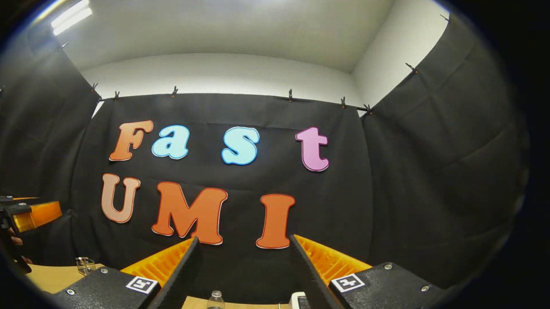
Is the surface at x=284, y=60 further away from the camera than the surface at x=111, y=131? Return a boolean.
True
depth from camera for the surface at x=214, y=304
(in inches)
16
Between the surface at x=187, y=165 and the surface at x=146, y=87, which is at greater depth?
surface at x=146, y=87
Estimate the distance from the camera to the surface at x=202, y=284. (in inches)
22
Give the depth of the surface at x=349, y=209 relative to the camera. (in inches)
32
